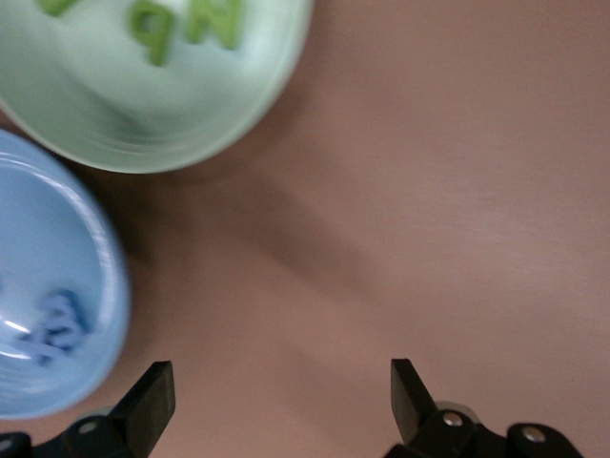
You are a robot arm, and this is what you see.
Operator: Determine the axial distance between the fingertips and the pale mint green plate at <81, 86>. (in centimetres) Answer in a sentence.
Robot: The forward distance from the fingertips along the gripper's pointing direction to the pale mint green plate at <81, 86> is 7.3 centimetres.
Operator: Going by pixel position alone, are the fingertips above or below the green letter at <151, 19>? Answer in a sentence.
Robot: The fingertips appear below the green letter at <151, 19> in the image.
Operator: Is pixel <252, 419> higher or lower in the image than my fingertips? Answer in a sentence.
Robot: Pixel <252, 419> is lower in the image.
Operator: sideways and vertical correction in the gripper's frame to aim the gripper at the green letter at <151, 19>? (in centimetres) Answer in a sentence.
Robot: The in-plane displacement from the gripper axis to the green letter at <151, 19> amounts to 7.9 centimetres to the left and 17.5 centimetres up.
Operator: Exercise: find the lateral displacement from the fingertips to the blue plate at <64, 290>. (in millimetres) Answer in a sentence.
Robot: The arm's lateral step to align the jaws with the blue plate at <64, 290> is 157 millimetres to the left.
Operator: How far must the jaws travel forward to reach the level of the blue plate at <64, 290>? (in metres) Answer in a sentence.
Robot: Counting only the direction the gripper points, the blue plate at <64, 290> is ahead of the jaw tips by 0.093 metres.
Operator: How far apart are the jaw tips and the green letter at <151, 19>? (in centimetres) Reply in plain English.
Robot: Straight-line range from the fingertips to the green letter at <151, 19>: 20.3 centimetres.
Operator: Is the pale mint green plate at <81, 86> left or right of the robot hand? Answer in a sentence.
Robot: Measured against the claw, the pale mint green plate at <81, 86> lies left.
